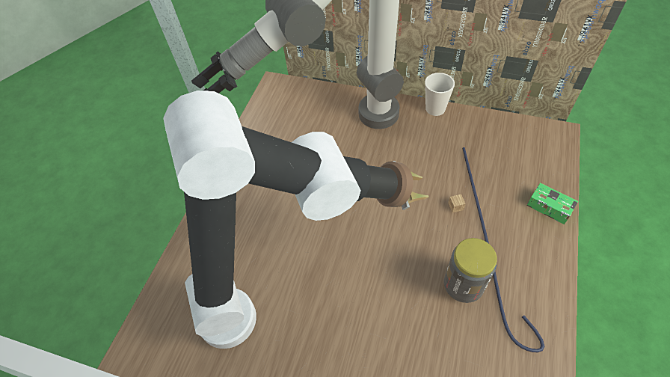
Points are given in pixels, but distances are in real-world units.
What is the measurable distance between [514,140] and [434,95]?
22.9cm

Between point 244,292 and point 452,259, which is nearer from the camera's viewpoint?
point 452,259

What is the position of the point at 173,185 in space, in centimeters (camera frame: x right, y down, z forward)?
(-68.4, -1.1, 196.2)

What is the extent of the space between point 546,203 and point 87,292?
1575 millimetres

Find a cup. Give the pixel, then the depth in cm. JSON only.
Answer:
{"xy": [438, 99], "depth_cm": 116.1}

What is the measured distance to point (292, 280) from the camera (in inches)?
38.55

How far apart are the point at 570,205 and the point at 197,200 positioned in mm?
802

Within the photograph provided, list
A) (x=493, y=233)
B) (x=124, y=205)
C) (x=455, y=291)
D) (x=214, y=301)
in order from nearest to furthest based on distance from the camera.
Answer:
(x=214, y=301) → (x=455, y=291) → (x=493, y=233) → (x=124, y=205)

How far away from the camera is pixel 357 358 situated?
0.879 metres

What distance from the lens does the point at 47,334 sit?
1621mm

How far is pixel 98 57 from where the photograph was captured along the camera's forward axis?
2488 millimetres

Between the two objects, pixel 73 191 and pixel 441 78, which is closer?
pixel 441 78

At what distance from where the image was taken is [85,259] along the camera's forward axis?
1.783m

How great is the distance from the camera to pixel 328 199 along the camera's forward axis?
640 mm

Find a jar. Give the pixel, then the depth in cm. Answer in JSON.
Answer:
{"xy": [469, 270], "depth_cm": 82.7}

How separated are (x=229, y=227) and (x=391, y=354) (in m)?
0.433

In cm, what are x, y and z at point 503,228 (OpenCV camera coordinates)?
(37.0, 8.8, 101.9)

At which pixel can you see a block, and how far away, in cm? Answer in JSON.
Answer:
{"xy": [456, 203], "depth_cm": 103.2}

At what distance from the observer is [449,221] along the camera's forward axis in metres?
1.038

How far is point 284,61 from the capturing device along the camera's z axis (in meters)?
2.376

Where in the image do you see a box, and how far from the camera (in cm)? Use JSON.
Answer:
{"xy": [552, 203], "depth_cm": 100.6}
